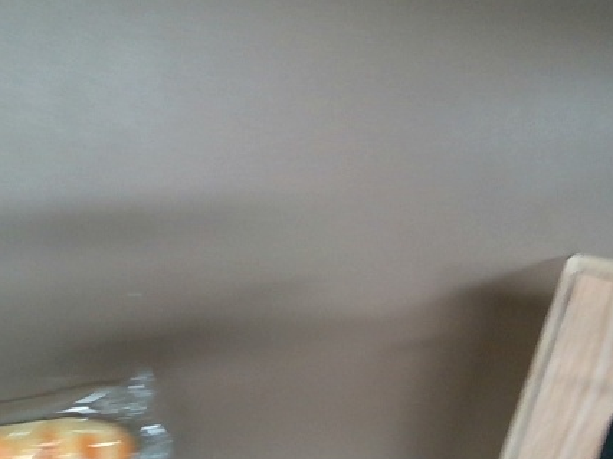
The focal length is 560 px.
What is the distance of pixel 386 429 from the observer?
0.563 meters

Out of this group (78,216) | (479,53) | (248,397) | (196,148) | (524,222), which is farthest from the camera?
(524,222)

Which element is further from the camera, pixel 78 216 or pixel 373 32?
pixel 373 32

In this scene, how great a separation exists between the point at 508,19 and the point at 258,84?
256 mm

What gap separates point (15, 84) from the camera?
0.400 m

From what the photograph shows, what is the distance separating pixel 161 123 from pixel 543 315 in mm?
453

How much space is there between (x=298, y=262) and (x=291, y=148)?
100 millimetres

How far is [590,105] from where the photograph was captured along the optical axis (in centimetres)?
60.4

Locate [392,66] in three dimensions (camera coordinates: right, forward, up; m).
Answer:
(0.075, 0.513, 0.143)

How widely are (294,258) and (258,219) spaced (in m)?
0.049

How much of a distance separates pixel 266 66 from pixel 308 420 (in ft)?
1.066

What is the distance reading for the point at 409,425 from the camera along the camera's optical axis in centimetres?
57.3

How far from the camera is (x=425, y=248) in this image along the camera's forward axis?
552 mm

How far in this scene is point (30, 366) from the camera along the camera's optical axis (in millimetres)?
426

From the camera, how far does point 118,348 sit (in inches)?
17.74

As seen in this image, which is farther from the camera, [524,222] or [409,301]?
[524,222]

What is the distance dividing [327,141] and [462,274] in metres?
0.200

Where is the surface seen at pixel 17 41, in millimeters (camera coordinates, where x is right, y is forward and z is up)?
(-206, 398, 134)

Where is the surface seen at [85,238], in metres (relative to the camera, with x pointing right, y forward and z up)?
(-0.174, 0.430, -0.007)

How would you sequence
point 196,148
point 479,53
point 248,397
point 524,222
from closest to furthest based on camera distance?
point 196,148 < point 248,397 < point 479,53 < point 524,222

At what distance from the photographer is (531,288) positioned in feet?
2.000

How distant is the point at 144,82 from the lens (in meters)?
0.435

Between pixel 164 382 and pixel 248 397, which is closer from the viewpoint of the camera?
pixel 164 382
